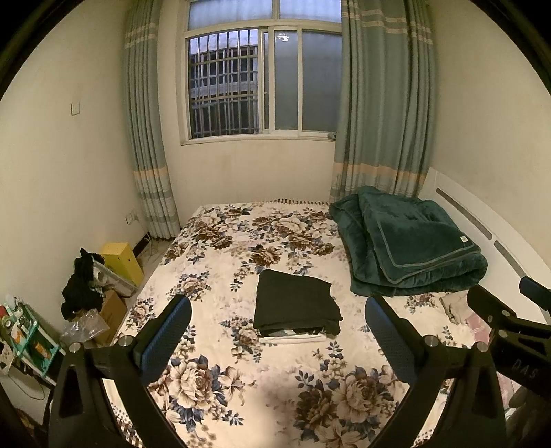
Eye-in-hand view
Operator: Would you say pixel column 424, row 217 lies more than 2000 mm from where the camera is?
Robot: No.
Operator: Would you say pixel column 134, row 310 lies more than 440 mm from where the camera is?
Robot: Yes.
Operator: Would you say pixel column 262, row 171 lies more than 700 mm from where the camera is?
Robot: Yes.
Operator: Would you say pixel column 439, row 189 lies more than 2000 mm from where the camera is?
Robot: No.
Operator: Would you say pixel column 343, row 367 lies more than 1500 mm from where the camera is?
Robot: No.
